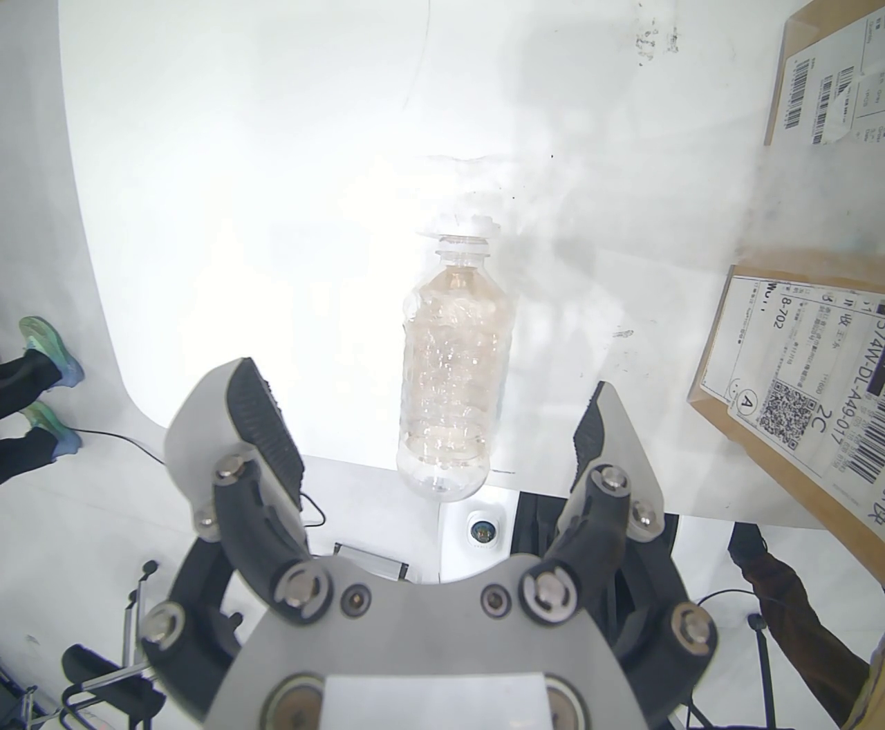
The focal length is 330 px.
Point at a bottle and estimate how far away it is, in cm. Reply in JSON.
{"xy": [459, 318], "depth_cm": 18.1}
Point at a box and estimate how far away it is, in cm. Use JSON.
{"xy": [791, 371], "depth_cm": 15.0}
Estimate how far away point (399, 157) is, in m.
0.205
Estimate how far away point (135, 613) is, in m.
1.473
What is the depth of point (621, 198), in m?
0.195
